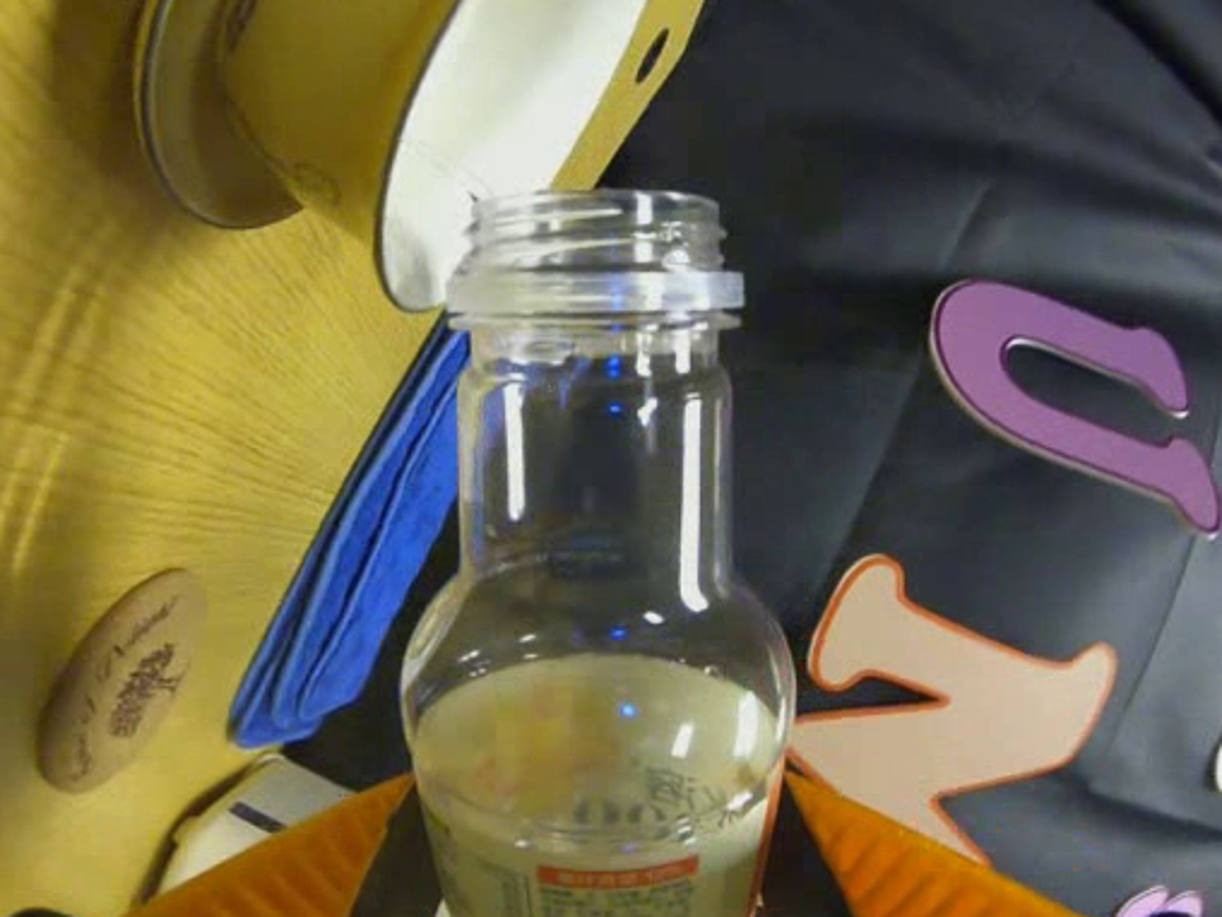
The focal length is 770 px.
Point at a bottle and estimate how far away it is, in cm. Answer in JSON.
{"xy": [600, 696], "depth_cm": 9.3}
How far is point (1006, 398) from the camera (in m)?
0.645
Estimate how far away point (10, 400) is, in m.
0.121
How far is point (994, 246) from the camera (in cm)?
69.1
